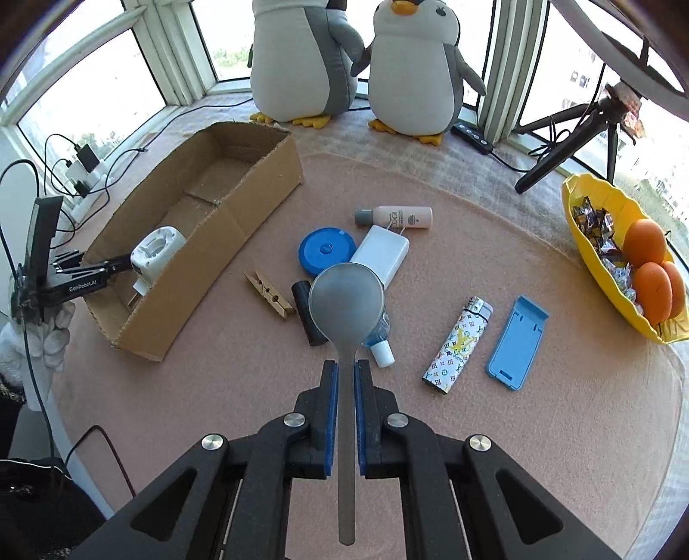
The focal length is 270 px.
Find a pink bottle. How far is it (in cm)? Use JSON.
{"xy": [401, 216], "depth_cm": 22.9}
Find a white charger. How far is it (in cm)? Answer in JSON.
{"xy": [381, 254], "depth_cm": 20.9}
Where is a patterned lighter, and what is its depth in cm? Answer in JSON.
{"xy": [459, 345], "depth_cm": 18.6}
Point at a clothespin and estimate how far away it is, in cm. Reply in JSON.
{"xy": [269, 295], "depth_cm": 21.5}
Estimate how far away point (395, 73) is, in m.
0.23
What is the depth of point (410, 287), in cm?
21.9
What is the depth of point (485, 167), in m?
0.28
